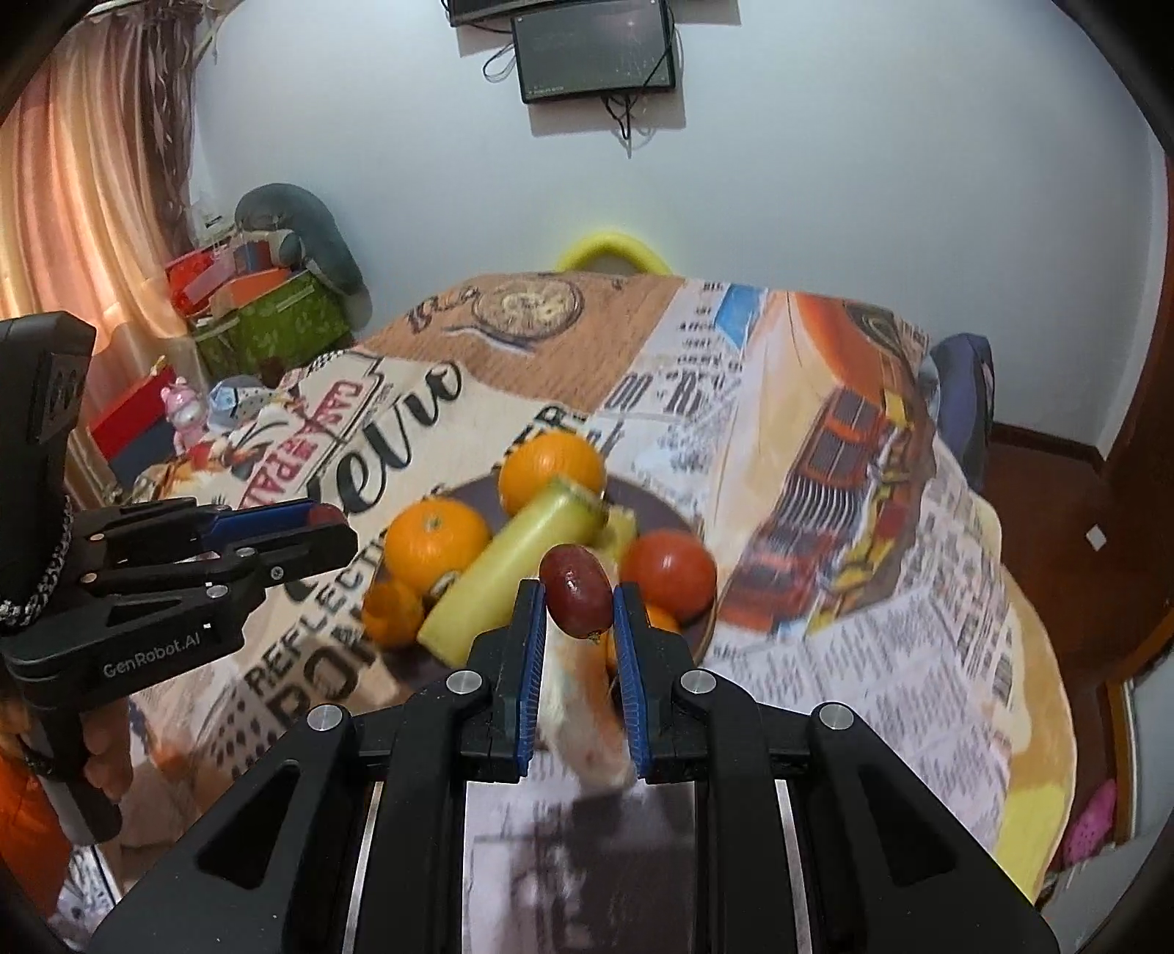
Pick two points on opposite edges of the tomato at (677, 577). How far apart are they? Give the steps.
Actual size ≈ 5.1 cm
Edges: (637, 537), (707, 607)
Size in the image = sqrt((707 - 637)^2 + (607 - 537)^2) = 99 px
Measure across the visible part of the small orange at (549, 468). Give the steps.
Actual size ≈ 6.2 cm
Edges: (497, 482), (600, 456)
Size in the image = sqrt((600 - 497)^2 + (482 - 456)^2) = 106 px
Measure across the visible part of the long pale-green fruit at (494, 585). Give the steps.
Actual size ≈ 10.8 cm
Edges: (429, 649), (589, 492)
Size in the image = sqrt((589 - 429)^2 + (649 - 492)^2) = 224 px
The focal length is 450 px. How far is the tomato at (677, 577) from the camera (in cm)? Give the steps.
Depth = focal length * actual size / size in the image = 450 * 5.1 / 99 = 23.2 cm
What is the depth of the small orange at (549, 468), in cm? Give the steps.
Depth = focal length * actual size / size in the image = 450 * 6.2 / 106 = 26.3 cm
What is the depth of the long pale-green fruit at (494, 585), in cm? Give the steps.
Depth = focal length * actual size / size in the image = 450 * 10.8 / 224 = 21.7 cm
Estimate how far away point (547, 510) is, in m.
0.218
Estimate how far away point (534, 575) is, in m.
0.206
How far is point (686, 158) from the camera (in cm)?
92.6
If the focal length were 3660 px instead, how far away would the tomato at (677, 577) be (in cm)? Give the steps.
Depth = focal length * actual size / size in the image = 3660 * 5.1 / 99 = 188.5 cm
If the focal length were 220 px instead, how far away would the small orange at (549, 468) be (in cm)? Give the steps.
Depth = focal length * actual size / size in the image = 220 * 6.2 / 106 = 12.9 cm
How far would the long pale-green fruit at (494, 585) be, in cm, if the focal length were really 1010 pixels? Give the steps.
Depth = focal length * actual size / size in the image = 1010 * 10.8 / 224 = 48.7 cm
